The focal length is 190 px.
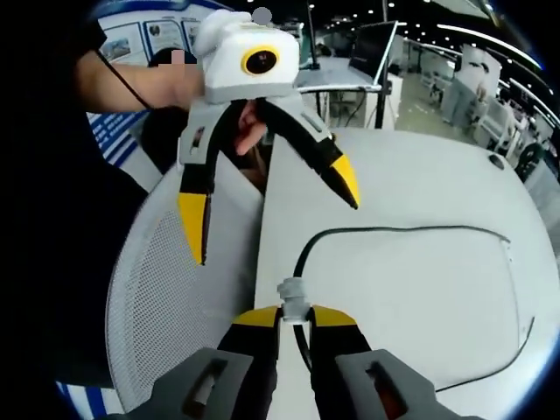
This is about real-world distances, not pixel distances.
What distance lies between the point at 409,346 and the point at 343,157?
0.890 ft

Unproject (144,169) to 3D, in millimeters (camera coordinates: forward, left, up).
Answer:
(1017, 1040, 351)

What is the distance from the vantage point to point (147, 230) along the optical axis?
19.1 centimetres

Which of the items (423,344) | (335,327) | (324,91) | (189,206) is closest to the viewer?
(335,327)

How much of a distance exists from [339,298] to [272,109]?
0.824 feet

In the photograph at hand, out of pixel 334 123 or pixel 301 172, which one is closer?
pixel 301 172

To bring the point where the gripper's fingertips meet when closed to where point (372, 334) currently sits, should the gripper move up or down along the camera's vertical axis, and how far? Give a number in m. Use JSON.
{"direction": "down", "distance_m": 0.102}

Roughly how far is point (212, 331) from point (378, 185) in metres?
0.413

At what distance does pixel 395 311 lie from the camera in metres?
0.214

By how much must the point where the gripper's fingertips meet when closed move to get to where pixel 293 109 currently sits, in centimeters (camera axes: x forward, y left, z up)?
(2.0, -0.1, 15.8)

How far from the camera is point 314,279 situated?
266 millimetres

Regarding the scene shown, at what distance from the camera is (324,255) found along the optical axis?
0.947 feet

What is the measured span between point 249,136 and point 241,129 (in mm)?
12

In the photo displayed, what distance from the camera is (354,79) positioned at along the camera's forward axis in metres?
0.448

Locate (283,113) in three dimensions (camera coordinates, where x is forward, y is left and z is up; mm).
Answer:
(146, 4, 92)

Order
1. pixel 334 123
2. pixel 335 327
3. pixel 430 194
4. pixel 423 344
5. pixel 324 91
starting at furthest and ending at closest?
pixel 334 123, pixel 324 91, pixel 430 194, pixel 423 344, pixel 335 327

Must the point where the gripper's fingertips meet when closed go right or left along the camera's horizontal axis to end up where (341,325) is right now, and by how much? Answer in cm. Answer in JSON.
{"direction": "right", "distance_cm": 2.2}

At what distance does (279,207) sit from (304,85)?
39.2 centimetres

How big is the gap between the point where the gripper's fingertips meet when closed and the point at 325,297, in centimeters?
14.2

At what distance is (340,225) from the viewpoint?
31.7 centimetres

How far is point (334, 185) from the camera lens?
167 mm

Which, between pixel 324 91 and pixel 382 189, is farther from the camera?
pixel 324 91

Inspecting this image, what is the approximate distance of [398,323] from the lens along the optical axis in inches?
7.97

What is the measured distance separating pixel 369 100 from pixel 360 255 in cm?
188.1

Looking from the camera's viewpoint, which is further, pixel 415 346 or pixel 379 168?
pixel 379 168

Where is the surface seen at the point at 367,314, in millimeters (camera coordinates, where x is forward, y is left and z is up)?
(221, -114, -138)

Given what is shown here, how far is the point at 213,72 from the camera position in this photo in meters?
0.089
